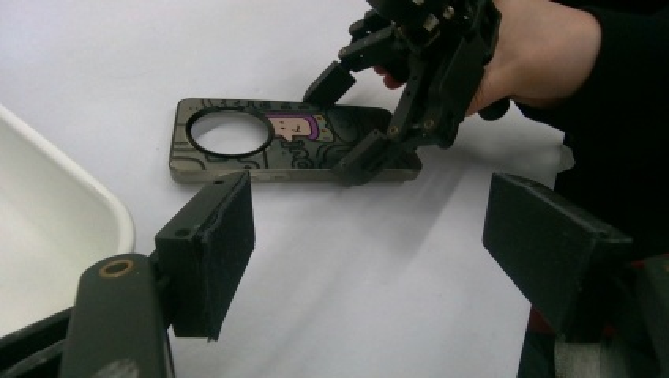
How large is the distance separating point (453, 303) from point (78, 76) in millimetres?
302

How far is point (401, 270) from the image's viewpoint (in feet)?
0.684

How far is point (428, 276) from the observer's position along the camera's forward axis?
210 millimetres

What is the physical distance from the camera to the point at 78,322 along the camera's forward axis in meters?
0.052

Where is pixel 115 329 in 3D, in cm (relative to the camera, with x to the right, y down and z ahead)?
(-3.2, 2.1, 5.0)

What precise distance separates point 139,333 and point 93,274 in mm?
22

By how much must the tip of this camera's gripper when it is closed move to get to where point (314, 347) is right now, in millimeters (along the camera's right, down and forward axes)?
(-19, 76, 57)

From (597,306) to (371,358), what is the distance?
0.406ft

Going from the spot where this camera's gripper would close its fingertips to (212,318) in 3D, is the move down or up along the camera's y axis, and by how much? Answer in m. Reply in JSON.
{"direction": "down", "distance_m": 0.025}

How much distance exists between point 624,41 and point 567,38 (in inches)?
1.44

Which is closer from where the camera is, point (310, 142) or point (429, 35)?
point (429, 35)

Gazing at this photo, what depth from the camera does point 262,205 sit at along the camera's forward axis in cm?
21.5

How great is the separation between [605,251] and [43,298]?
209mm

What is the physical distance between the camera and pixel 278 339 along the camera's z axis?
0.549 feet

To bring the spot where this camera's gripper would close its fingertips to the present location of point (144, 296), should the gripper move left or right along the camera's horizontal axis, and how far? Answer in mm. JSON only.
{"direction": "left", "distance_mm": 42}

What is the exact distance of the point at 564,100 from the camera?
0.235 meters

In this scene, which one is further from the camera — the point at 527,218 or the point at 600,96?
the point at 600,96

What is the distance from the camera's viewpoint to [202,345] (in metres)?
0.157

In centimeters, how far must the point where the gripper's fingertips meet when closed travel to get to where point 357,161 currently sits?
9.9

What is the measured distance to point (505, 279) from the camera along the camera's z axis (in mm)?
221

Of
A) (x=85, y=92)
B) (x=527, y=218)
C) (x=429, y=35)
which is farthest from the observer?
(x=85, y=92)

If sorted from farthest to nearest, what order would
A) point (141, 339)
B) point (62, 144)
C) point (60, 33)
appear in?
point (60, 33) → point (62, 144) → point (141, 339)

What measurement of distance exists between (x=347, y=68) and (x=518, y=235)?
0.671 feet

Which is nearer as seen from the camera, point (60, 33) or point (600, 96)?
point (600, 96)

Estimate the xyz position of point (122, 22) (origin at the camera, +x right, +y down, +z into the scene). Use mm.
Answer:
(-189, -148, 302)

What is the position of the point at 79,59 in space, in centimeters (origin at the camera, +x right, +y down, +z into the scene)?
(-19.5, -10.0, 26.0)

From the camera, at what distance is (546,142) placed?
0.335m
